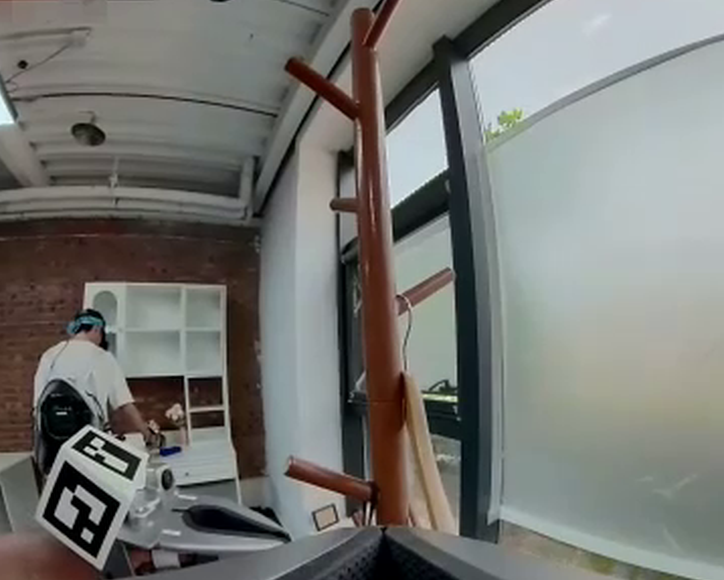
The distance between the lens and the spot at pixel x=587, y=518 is 0.53 metres.
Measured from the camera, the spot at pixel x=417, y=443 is 0.21 metres away.
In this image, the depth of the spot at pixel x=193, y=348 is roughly 2.12 metres.
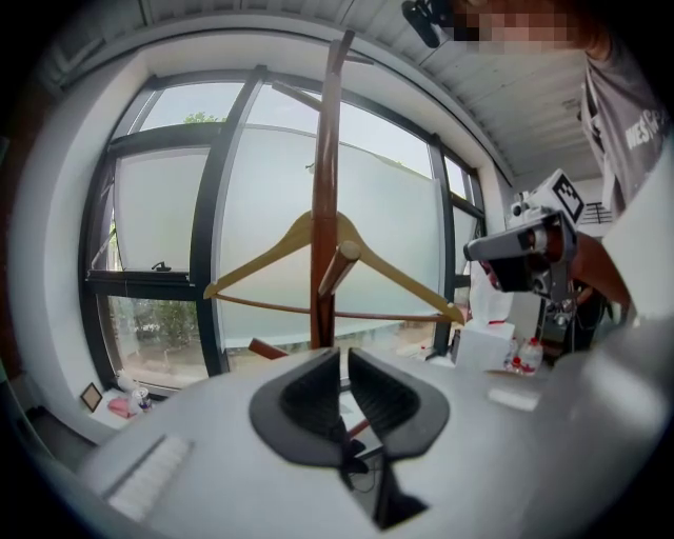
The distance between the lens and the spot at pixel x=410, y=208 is 1.13 metres.
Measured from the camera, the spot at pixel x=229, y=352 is 0.70 metres away.
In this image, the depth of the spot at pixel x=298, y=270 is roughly 0.84 metres.
